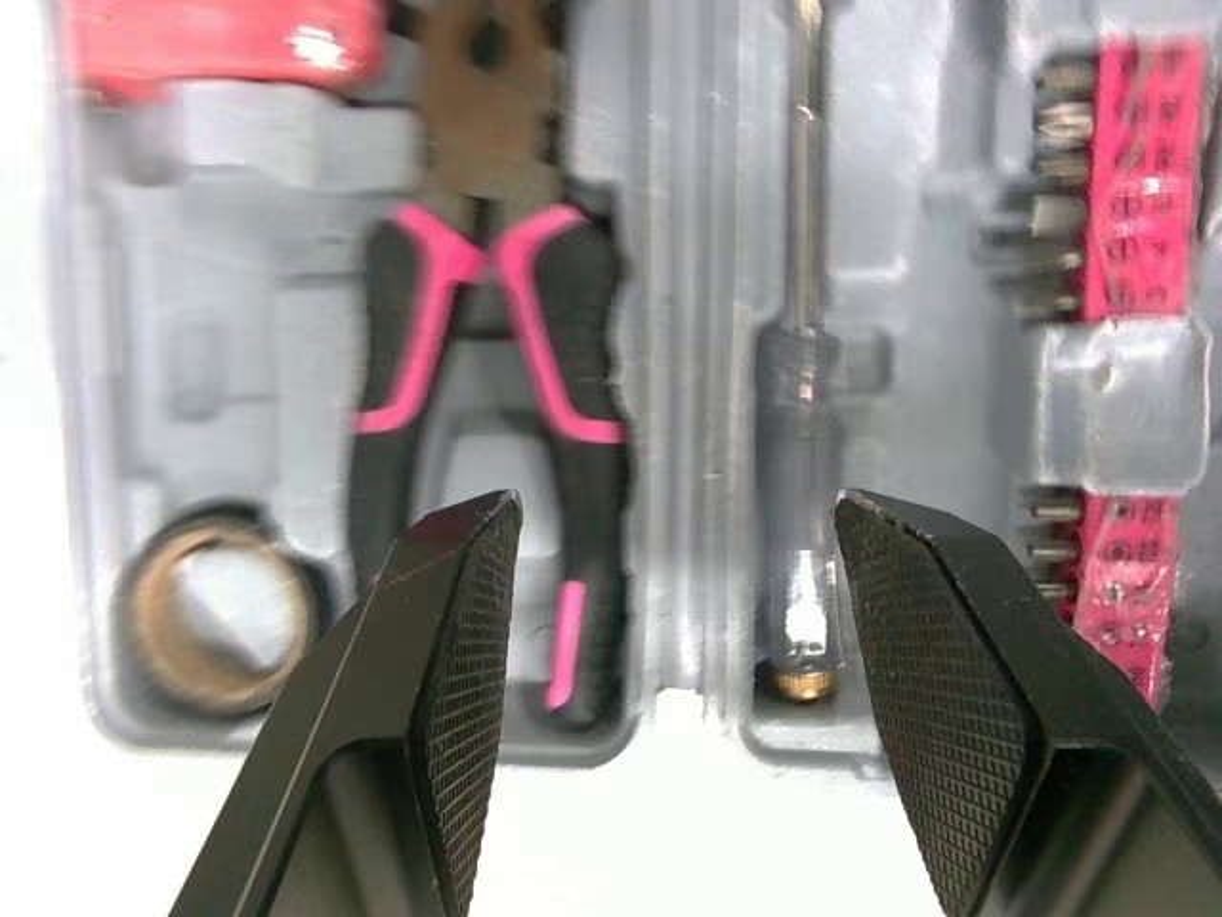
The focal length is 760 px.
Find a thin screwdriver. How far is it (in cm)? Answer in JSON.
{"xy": [795, 354], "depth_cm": 14.8}
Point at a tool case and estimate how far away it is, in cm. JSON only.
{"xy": [218, 201], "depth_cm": 15.5}
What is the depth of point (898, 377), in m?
0.149
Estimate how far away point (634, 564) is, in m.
0.151
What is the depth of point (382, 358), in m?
0.151
